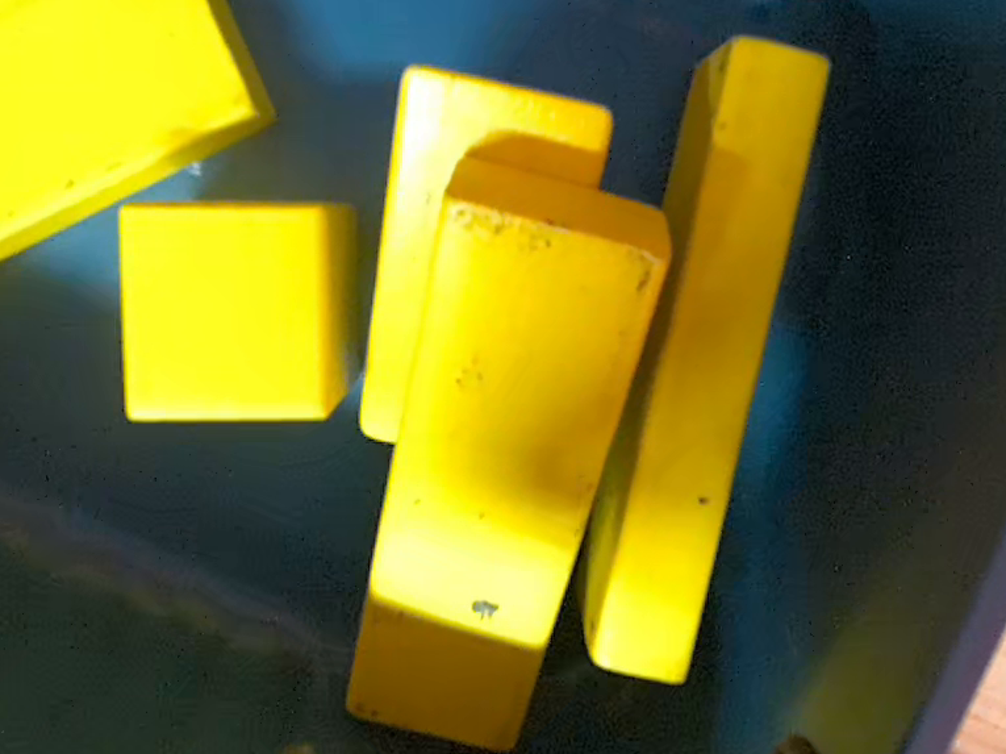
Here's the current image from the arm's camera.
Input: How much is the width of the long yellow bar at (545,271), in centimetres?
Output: 2.8 centimetres
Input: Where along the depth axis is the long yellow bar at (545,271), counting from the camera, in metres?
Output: 0.115 metres
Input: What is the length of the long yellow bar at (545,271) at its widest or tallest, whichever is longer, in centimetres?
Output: 8.5 centimetres
